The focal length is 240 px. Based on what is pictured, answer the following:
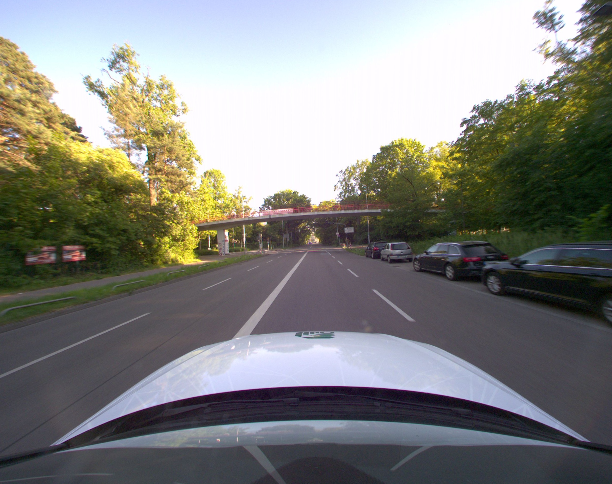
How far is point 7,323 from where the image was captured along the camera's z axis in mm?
5907

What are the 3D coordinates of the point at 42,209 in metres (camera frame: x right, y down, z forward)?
(-13.87, -1.70, 12.95)

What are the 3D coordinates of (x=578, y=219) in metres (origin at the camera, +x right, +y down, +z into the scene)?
(9.96, -0.82, 8.48)

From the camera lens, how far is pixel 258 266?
57.7 ft

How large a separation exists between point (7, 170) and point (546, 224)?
2830cm

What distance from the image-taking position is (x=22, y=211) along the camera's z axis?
11862mm

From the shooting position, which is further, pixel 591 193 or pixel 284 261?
pixel 284 261

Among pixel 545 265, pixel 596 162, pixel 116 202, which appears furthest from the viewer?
pixel 116 202

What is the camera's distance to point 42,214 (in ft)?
45.7

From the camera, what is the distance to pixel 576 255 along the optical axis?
15.4 feet

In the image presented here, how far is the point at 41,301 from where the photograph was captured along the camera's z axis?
286 inches

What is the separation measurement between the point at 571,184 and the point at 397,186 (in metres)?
15.9

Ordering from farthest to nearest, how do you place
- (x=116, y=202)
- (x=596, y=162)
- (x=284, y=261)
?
(x=284, y=261) > (x=116, y=202) > (x=596, y=162)

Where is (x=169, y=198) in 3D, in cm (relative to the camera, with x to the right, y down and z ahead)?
(-1155, -365, 2062)

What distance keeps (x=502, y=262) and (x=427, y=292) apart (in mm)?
2150

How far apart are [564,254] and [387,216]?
23.2m

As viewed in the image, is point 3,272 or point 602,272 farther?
point 3,272

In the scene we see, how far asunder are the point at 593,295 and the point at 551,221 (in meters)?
9.85

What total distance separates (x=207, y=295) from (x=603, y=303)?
30.2 ft

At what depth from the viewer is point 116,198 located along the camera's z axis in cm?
1729

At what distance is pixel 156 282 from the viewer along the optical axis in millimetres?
11313

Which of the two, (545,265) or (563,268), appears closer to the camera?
(563,268)

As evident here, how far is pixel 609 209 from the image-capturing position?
26.9 ft
